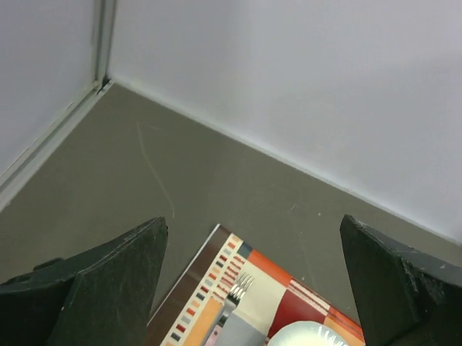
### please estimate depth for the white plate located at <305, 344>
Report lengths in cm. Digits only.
49.8

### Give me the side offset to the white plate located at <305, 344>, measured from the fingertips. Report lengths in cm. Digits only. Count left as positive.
-9.0

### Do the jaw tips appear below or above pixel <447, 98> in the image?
below

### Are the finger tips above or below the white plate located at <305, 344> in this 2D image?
above

